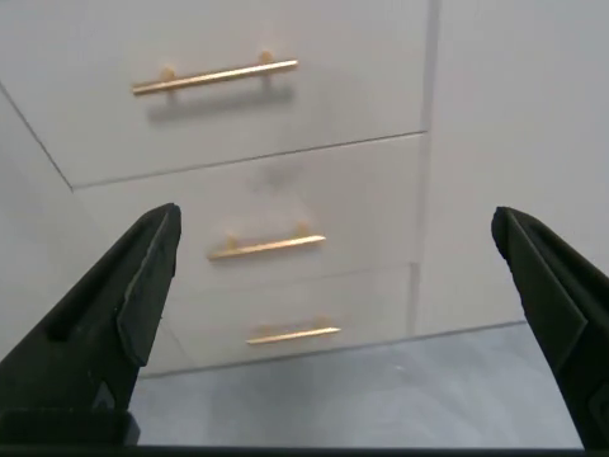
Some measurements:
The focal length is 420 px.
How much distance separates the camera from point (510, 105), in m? 0.480 m
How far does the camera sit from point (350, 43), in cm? 40.6 cm
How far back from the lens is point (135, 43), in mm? 381 mm
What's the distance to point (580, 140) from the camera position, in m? 0.530 m
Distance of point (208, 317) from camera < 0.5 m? no
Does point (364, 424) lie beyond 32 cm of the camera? yes
